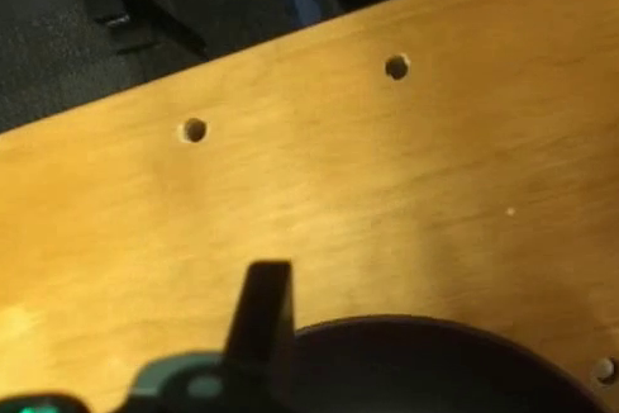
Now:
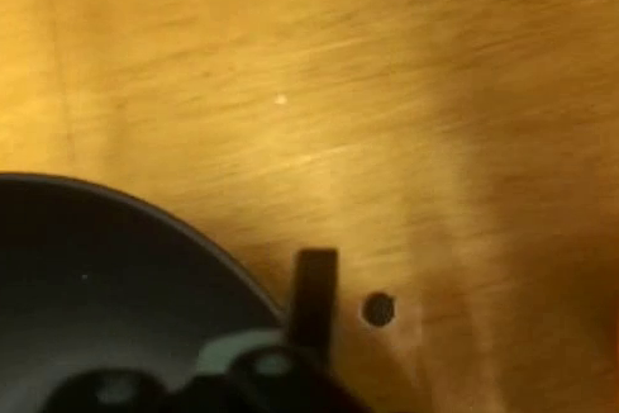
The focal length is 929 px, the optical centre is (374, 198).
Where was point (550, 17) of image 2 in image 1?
out of view
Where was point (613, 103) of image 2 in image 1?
out of view
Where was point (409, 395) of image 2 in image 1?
out of view
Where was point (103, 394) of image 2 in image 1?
on the gripper
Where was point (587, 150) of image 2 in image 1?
out of view
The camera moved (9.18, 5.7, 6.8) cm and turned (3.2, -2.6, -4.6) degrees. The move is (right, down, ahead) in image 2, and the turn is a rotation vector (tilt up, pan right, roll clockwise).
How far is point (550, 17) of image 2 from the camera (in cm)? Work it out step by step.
Same point in image 1: out of view, so can't triangulate
Depth by eye ≈ 25.9 cm
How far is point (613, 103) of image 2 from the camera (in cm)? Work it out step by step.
Same point in image 1: out of view, so can't triangulate
Depth by eye ≈ 25.2 cm
